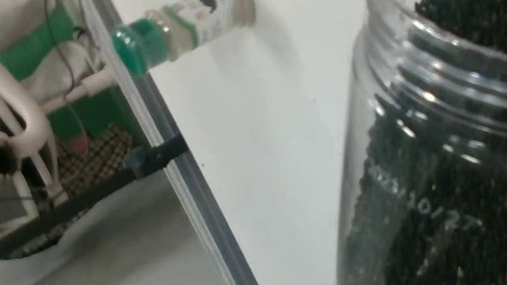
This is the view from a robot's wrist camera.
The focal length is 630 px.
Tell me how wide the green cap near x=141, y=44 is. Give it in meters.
About 0.034 meters.

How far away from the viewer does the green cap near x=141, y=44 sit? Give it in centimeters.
It's roughly 42.9 centimeters from the lens.

